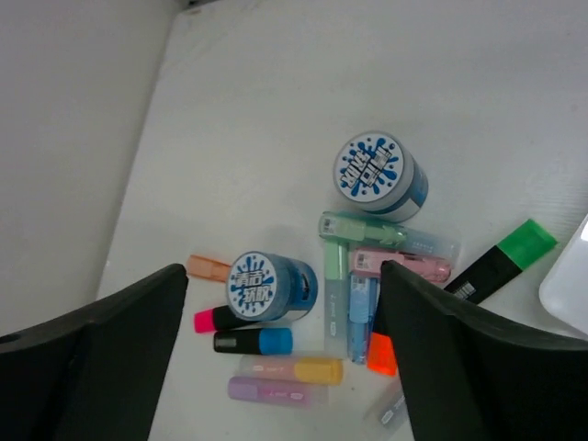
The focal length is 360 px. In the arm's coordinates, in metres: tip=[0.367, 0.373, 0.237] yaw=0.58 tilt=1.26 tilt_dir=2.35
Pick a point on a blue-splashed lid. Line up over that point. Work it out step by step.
Blue-splashed lid: at (368, 167)
Where the gripper would land: (421, 308)
Error right in the image ≈ -0.009 m
Error up in the image ≈ 0.108 m
Image right, in the arm's axes = (cos(yaw), sin(yaw)) = (cos(0.58), sin(0.58)) = (0.836, 0.548)
Image up, in the arm's axes = (-sin(yaw), cos(yaw)) = (-0.548, 0.836)
Move = error right × image right + error up × image up = -0.009 × (0.836, 0.548) + 0.108 × (-0.548, 0.836) = (-0.067, 0.085) m
Goal = tip + move = (0.367, 0.373) + (-0.067, 0.085) = (0.300, 0.458) m
Length of the move = √((-0.067)² + 0.085²) = 0.108 m
Lined up to begin with (within 0.02 m)? 0.108 ≥ 0.02, so no
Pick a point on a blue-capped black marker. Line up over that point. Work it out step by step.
Blue-capped black marker: at (272, 340)
Where the gripper would land: (421, 308)
Error right in the image ≈ -0.150 m
Error up in the image ≈ -0.023 m
Image right, in the arm's axes = (cos(yaw), sin(yaw)) = (cos(0.58), sin(0.58)) = (0.836, 0.548)
Image up, in the arm's axes = (-sin(yaw), cos(yaw)) = (-0.548, 0.836)
Move = error right × image right + error up × image up = -0.150 × (0.836, 0.548) + (-0.023) × (-0.548, 0.836) = (-0.113, -0.101) m
Goal = tip + move = (0.367, 0.373) + (-0.113, -0.101) = (0.254, 0.272) m
Length of the move = √((-0.113)² + (-0.101)²) = 0.152 m
Lined up to begin with (within 0.02 m)? 0.152 ≥ 0.02, so no
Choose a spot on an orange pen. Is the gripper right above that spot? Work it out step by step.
Orange pen: at (200, 266)
Where the gripper would land: (421, 308)
Error right in the image ≈ -0.262 m
Error up in the image ≈ 0.067 m
Image right, in the arm's axes = (cos(yaw), sin(yaw)) = (cos(0.58), sin(0.58)) = (0.836, 0.548)
Image up, in the arm's axes = (-sin(yaw), cos(yaw)) = (-0.548, 0.836)
Move = error right × image right + error up × image up = -0.262 × (0.836, 0.548) + 0.067 × (-0.548, 0.836) = (-0.256, -0.088) m
Goal = tip + move = (0.367, 0.373) + (-0.256, -0.088) = (0.111, 0.285) m
Length of the move = √((-0.256)² + (-0.088)²) = 0.271 m
Lined up (within 0.02 m)? 0.271 ≥ 0.02, so no
